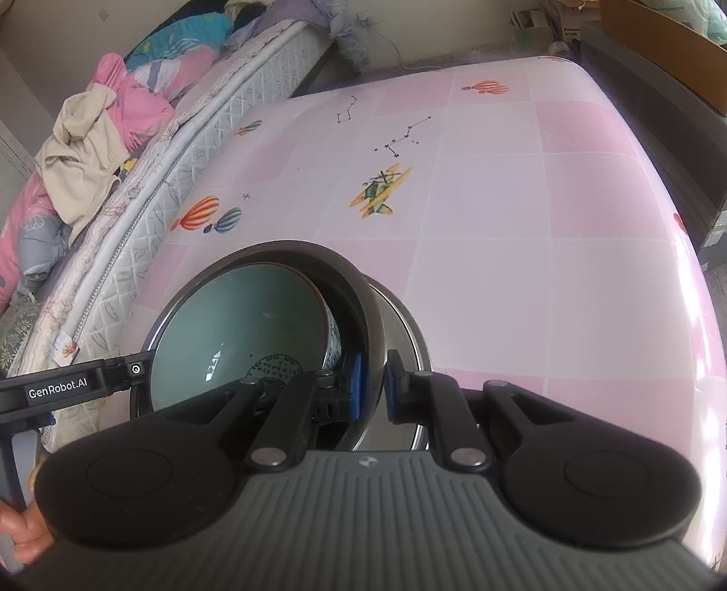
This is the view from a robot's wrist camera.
Q1. Is the point at 306,544 in excess of 10 mm from the lens? Answer yes or no.
A1. Yes

Q2. Compute the depth of the point at 161,210 in camera coordinates. (in millimeters)
A2. 690 mm

Q3. Hey, which is nearer the camera, the point at 172,44 or the point at 379,95?
A3. The point at 379,95

Q4. Out of the point at 440,48 and the point at 240,235, which one is the farther away?
A4. The point at 440,48

Q5. Any idea how far the point at 161,210 is from the point at 440,48? (in millimeters)
A5. 1550 mm

